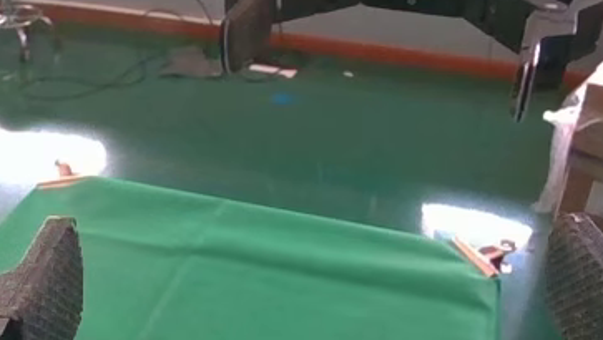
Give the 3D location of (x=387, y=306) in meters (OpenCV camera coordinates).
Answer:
(0.088, 0.141, 0.744)

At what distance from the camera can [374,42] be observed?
3099 millimetres

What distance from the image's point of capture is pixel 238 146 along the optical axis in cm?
232.3

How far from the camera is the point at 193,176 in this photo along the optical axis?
2167 mm

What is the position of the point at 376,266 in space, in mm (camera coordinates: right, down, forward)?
(81, 106, 791)

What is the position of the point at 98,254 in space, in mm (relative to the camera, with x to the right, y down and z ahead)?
(-222, 93, 780)

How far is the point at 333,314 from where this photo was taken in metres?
0.726

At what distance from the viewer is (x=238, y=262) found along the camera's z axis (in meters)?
0.784

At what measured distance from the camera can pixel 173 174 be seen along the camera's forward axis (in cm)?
216.0

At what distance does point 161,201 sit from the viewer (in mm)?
868

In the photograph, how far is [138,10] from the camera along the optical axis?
3105 millimetres

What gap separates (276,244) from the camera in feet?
2.663
